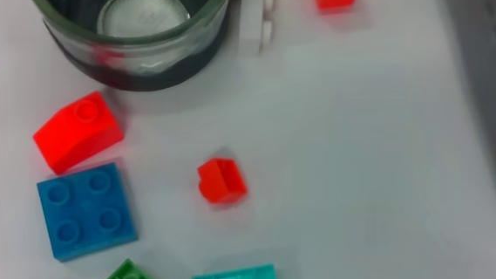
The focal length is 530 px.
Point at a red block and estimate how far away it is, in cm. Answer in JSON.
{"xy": [84, 128], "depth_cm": 20.4}
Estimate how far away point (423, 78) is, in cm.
23.3
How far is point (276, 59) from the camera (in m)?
0.233
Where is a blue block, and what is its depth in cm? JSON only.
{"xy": [88, 220], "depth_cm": 20.3}
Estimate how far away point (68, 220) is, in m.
0.201
